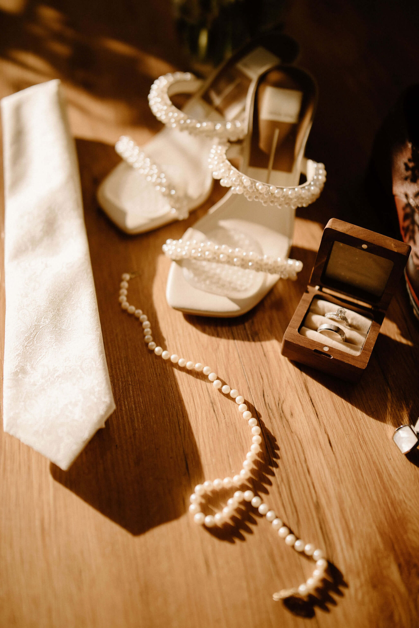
What's the actual width across the wooden ring box seen at (350, 288) (cm)? Digits only. Answer: 5
What's the actual width across the white pearl sandal seen at (252, 203) (cm)? Digits only. Answer: 7
What's the actual width across the ring box lid seen at (359, 263) (cm)? Digits only. Answer: 6
Tell me the actual length of the wooden ring box seen at (350, 288). Measure in cm. Digits only. Answer: 10
What's the depth of the wooden ring box seen at (350, 288) in this frame (cm)? Digits only. Answer: 35
